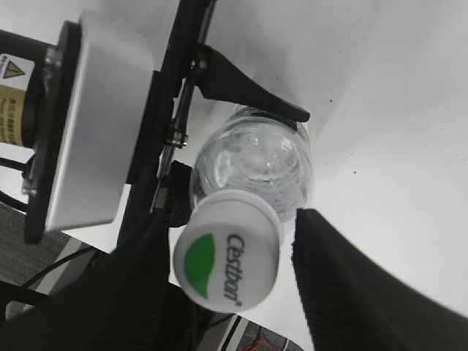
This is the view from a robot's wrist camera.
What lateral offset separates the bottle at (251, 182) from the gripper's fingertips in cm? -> right by 0.9 centimetres
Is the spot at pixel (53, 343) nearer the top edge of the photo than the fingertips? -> no
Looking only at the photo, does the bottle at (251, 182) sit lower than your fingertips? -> no
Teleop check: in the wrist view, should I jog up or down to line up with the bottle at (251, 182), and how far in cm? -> up by 0.1 centimetres
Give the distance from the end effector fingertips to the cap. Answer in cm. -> 2.2 centimetres
